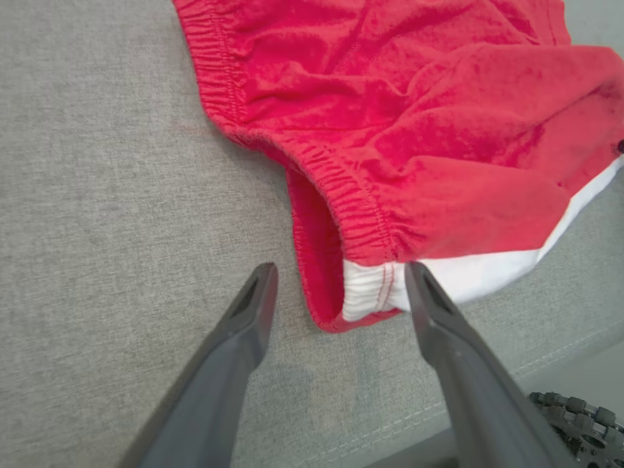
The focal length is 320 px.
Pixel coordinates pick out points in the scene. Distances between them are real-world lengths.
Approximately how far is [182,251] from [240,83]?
0.274 feet

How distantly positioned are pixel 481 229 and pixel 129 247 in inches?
5.73

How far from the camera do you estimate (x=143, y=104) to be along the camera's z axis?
15.9 cm

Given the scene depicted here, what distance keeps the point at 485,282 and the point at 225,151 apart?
0.135 metres

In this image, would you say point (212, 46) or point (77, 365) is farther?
point (212, 46)

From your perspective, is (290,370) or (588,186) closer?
(290,370)

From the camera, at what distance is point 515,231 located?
0.451 ft

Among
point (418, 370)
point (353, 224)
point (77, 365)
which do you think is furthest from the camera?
point (418, 370)

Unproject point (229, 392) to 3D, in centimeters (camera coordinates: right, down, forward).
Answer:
(-1.7, 3.3, 7.0)

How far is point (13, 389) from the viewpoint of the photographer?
0.121 m

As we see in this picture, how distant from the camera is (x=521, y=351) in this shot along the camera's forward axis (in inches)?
7.08

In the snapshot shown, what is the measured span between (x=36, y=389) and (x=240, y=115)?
0.134 m

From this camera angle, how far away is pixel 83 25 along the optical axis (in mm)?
168

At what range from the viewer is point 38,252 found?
134 millimetres

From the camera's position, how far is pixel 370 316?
118 mm

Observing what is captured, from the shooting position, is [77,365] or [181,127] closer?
[77,365]

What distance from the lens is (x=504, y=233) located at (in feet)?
0.442

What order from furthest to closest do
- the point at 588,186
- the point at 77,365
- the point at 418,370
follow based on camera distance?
the point at 588,186 > the point at 418,370 > the point at 77,365

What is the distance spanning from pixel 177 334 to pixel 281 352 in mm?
42

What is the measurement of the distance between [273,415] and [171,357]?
4.8 centimetres

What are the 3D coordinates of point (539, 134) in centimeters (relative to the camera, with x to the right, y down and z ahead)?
(12.4, -5.4, 16.0)

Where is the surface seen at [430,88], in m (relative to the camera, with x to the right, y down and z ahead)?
(0.064, -0.079, 0.166)

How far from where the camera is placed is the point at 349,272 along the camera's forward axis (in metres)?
0.106
